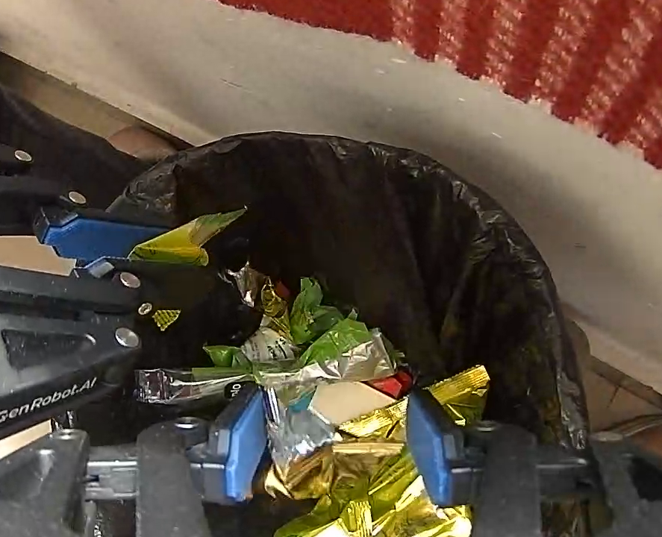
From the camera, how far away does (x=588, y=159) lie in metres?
0.229

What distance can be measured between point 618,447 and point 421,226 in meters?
0.204

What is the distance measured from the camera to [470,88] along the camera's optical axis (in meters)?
0.234

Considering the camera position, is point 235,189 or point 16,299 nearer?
point 16,299

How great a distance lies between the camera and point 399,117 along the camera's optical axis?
30.4 cm

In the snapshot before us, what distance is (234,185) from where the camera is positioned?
0.313 metres

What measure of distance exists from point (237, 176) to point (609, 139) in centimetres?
22.1

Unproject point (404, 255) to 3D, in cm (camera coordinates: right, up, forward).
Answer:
(4.0, 0.7, 30.4)

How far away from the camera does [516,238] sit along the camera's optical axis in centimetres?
23.5

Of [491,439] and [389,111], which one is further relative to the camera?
[389,111]

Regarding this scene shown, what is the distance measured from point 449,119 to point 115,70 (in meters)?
0.424

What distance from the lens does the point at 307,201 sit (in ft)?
1.020

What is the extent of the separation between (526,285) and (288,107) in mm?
227

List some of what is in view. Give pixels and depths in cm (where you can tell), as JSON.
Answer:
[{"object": "black bag", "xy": [348, 162], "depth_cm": 27.0}, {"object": "yellow-green wrapper", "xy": [189, 236]}, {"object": "crumpled silver wrapper", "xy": [295, 430]}]

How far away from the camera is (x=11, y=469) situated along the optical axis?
0.073 m

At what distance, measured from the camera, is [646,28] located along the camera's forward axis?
0.278 feet

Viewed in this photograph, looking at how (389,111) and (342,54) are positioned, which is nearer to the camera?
(342,54)

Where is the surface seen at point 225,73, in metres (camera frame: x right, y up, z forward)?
(-0.079, 0.144, 0.391)
